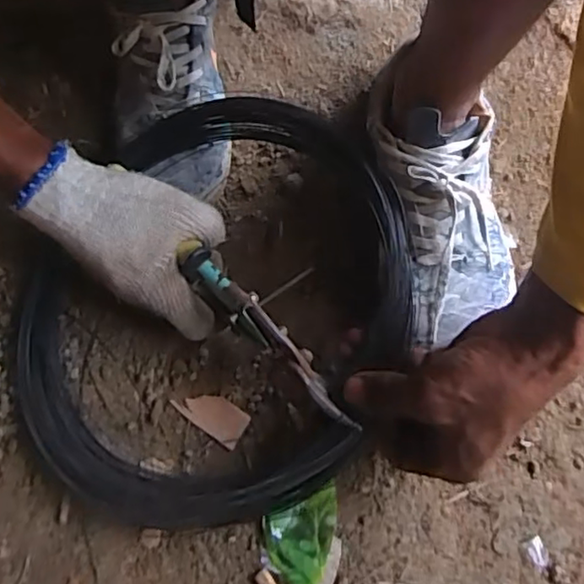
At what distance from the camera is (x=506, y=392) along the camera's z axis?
35.0cm

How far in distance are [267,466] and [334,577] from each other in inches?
3.14

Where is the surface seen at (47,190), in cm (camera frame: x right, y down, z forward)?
(-15.2, -6.6, 36.6)

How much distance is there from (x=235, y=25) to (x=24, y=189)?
30.6cm

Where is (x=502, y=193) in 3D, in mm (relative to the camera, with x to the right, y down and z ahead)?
(194, -94, 538)

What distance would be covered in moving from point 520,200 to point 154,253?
1.090ft

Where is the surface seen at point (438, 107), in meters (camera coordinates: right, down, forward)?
(0.105, -0.134, 0.408)

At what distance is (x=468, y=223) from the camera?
464mm

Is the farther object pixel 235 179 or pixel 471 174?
pixel 235 179

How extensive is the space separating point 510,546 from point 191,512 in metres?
0.21

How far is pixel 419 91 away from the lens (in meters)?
0.42

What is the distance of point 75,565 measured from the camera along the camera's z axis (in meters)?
0.45

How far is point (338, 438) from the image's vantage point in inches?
16.53

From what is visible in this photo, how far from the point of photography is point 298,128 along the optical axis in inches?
20.20

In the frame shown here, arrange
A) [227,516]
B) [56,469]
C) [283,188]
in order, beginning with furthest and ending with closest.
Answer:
1. [283,188]
2. [56,469]
3. [227,516]

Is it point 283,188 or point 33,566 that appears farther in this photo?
point 283,188

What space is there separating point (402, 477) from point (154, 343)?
213 millimetres

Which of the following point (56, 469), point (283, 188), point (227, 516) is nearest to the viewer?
point (227, 516)

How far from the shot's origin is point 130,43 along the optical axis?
0.45 m

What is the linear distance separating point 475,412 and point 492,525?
0.12 m

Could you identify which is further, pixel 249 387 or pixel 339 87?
pixel 339 87

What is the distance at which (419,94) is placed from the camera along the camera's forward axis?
421 mm

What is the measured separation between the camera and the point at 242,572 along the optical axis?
1.454 ft
